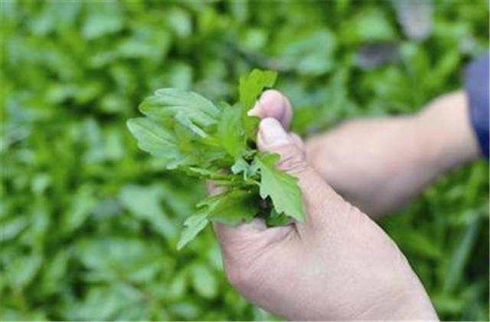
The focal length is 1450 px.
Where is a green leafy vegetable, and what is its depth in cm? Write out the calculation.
Pixel: (218, 152)
Edge pixels: (155, 92), (285, 221)
Apparent span = √((285 - 155)² + (221 - 92)²) = 183 px
Real span ≈ 10.5 cm
Distance = focal length · real span / apparent span = 1450 · 10.5 / 183 = 83.2 cm
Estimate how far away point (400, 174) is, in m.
1.175
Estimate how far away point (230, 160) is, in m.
0.836
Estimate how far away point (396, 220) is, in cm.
122.8
